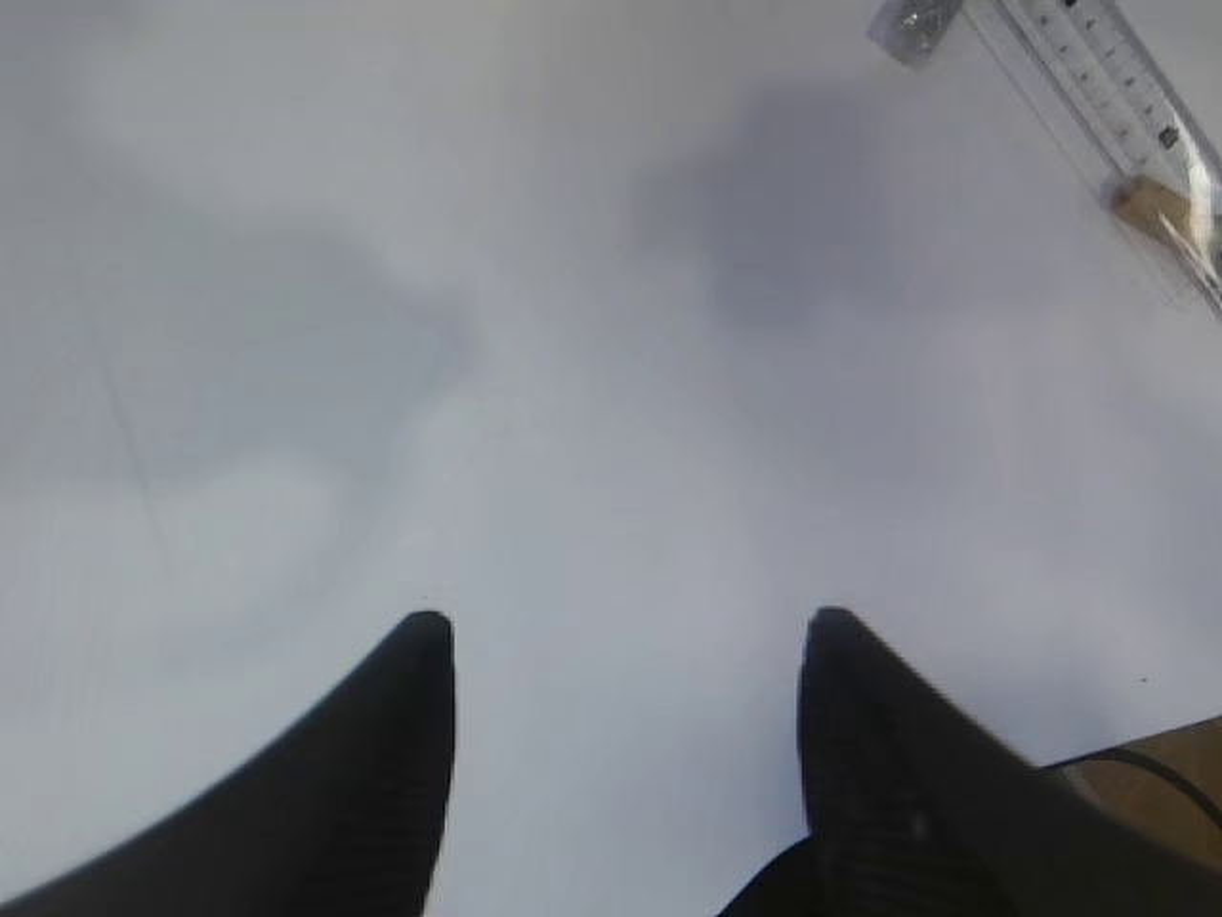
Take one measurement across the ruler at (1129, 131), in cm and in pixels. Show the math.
Actual span ≈ 3.8 cm
Edge pixels: (1079, 169), (1179, 95)
Span in the image = √((1179 − 1079)² + (169 − 95)²) = 124 px
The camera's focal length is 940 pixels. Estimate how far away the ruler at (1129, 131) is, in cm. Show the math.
Depth = focal length × actual span / span in the image = 940 × 3.8 / 124 = 28.8 cm
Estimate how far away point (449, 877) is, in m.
0.271
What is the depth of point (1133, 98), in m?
0.287
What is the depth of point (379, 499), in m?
0.259
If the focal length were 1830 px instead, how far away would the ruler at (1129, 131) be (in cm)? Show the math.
Depth = focal length × actual span / span in the image = 1830 × 3.8 / 124 = 56.1 cm
